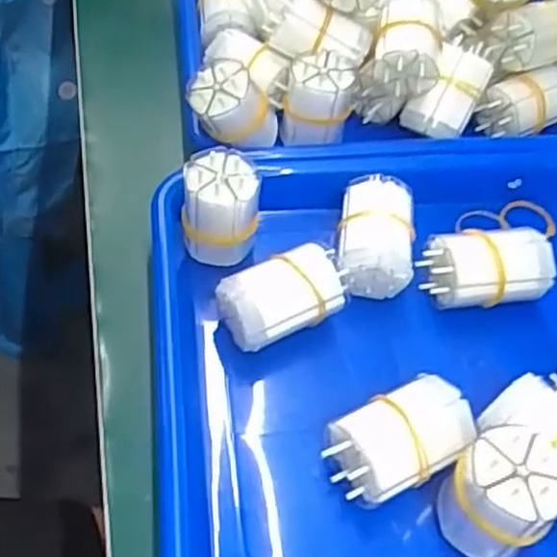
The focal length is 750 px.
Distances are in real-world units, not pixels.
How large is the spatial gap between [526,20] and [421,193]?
0.128 m

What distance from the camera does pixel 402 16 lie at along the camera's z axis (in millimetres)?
447

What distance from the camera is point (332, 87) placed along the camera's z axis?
1.403 feet

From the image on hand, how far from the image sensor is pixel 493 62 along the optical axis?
0.471 m

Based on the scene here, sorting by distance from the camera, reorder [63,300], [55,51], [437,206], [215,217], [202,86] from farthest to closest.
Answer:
[63,300]
[55,51]
[437,206]
[202,86]
[215,217]

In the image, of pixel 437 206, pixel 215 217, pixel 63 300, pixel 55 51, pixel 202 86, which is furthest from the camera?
pixel 63 300

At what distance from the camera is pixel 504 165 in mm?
455

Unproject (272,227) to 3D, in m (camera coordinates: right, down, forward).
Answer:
(-0.004, -0.032, 0.444)

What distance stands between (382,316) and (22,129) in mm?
542

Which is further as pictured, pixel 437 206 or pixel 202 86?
pixel 437 206

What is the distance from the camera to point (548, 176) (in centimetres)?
46.2

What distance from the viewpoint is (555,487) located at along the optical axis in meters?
0.307

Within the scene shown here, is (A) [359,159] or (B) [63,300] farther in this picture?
(B) [63,300]

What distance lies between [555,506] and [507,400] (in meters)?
0.060

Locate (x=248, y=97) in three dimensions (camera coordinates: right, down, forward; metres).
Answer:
(-0.017, -0.103, 0.415)

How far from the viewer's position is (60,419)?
1.202 meters

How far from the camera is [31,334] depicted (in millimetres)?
1144

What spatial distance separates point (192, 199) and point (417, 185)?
0.152 metres

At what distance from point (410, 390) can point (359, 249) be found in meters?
0.080

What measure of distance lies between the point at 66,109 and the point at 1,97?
73 mm

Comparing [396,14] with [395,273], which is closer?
[395,273]

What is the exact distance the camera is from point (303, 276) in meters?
0.379

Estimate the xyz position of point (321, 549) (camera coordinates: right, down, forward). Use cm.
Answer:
(1.8, 11.8, 34.5)
